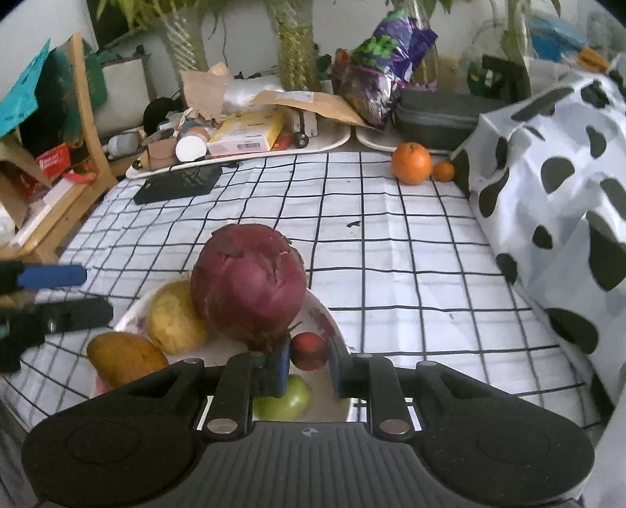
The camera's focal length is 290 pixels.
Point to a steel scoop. No steel scoop in view, so I can't say.
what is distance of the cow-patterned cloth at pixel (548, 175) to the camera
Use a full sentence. From the viewpoint of this photo, the cow-patterned cloth at pixel (548, 175) is 8.5 in away.
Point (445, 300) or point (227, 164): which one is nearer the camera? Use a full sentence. For point (445, 300) versus point (227, 164), closer to the camera is point (445, 300).
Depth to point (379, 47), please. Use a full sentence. Seen from the camera, point (379, 47) lies at a depth of 13.3 in.
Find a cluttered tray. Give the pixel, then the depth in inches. (242, 136), 16.7 in
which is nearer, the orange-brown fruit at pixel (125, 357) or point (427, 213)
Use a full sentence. The orange-brown fruit at pixel (125, 357) and point (427, 213) differ in depth, and the closer of them is the orange-brown fruit at pixel (125, 357).
